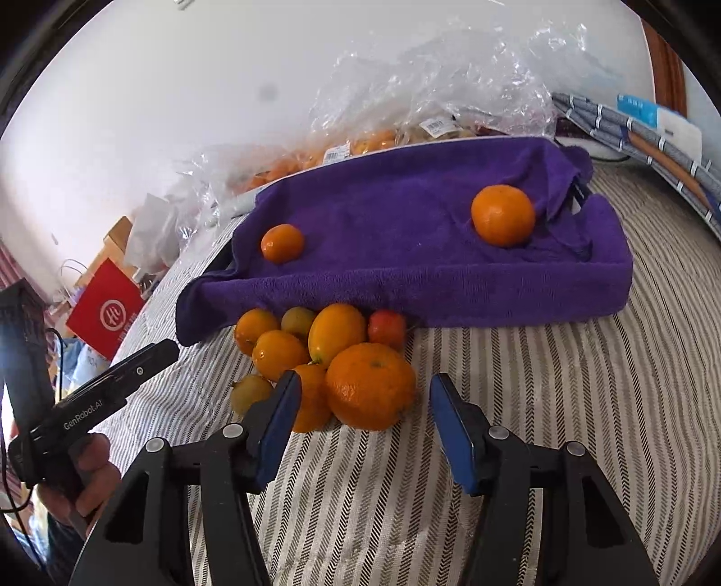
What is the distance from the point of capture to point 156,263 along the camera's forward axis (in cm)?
52.9

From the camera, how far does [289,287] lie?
17.1 centimetres

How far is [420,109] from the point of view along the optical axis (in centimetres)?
30.5

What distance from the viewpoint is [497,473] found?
0.056 metres

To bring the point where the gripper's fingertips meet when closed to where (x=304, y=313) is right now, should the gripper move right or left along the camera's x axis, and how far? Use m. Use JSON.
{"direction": "left", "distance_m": 0.039}

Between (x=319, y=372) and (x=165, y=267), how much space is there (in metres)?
0.639

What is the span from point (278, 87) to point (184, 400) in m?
0.505

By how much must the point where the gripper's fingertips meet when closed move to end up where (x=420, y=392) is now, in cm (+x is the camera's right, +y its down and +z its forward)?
(2.6, 0.6, 0.2)

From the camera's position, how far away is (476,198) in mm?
161

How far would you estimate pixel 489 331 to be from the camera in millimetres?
140

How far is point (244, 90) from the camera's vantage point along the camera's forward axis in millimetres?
371

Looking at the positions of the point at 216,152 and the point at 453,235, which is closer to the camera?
the point at 453,235

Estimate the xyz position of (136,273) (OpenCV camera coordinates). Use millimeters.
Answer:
(-463, -67, 418)

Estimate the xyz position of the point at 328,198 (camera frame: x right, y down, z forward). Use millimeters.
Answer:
(-44, -128, 310)

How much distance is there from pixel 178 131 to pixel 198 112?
0.293 ft

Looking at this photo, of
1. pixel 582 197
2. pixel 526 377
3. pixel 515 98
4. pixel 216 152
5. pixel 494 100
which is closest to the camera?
pixel 526 377

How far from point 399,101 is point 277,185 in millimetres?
221

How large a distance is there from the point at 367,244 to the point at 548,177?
0.575 ft

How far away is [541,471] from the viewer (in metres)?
0.056

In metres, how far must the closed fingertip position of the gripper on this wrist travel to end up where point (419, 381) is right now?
0.027

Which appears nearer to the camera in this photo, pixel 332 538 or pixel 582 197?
pixel 332 538

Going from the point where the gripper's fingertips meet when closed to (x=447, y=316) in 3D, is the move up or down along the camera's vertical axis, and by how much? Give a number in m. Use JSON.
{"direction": "up", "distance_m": 0.031}

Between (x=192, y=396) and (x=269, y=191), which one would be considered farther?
(x=269, y=191)

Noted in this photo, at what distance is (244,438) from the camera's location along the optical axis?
0.070 metres

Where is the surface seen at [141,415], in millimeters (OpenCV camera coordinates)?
(-217, 106, 188)

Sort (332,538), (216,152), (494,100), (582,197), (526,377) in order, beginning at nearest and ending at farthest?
(332,538), (526,377), (582,197), (494,100), (216,152)

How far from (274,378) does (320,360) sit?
3.1cm
